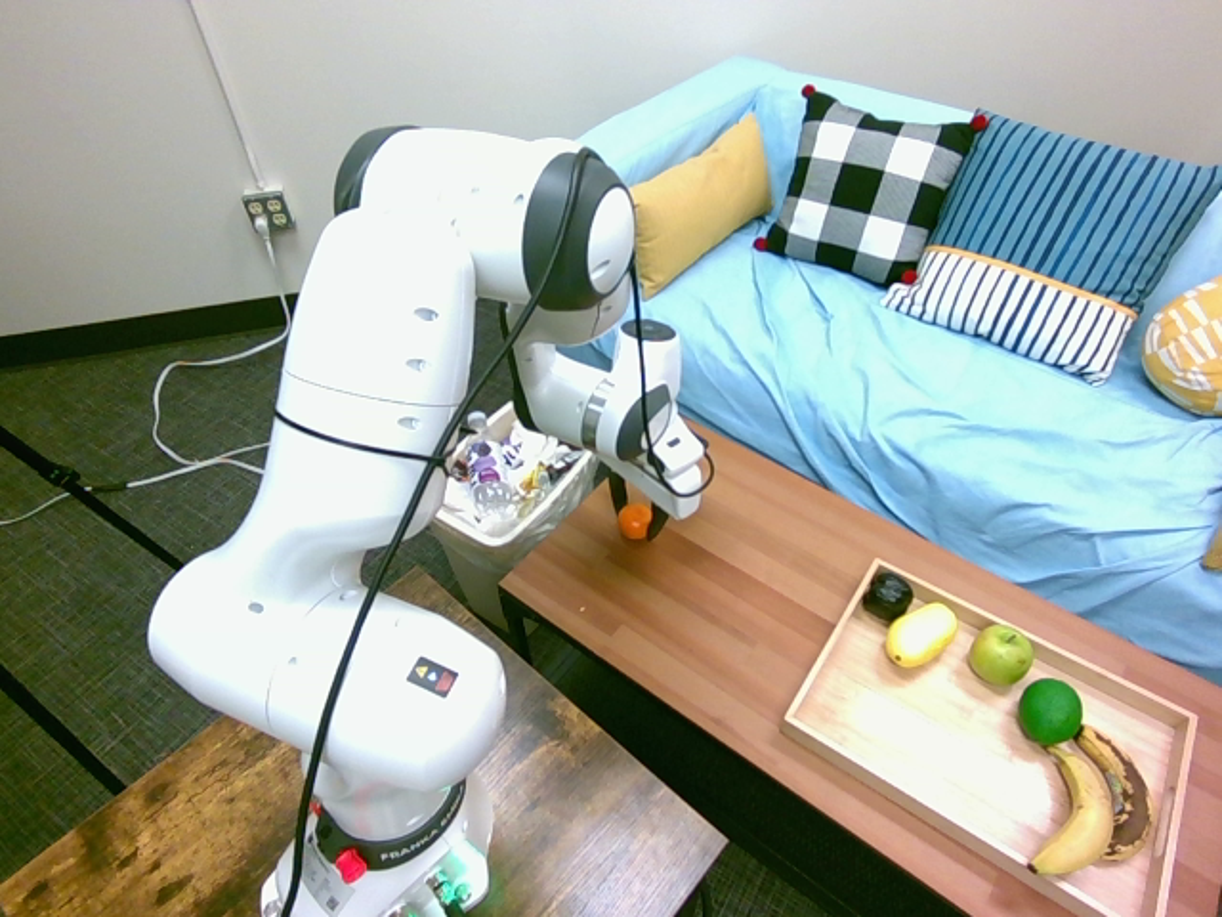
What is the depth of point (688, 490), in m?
1.000
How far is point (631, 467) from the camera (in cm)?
106.4
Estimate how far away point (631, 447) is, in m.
0.876
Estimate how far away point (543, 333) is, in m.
0.747
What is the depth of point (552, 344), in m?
0.759
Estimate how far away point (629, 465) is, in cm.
106.6
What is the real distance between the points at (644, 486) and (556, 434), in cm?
19.7
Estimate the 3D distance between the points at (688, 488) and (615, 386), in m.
0.196
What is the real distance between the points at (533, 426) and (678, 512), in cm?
23.8
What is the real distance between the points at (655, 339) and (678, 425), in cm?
15.0
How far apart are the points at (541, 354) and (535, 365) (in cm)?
2.4
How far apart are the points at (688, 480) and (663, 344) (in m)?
0.192
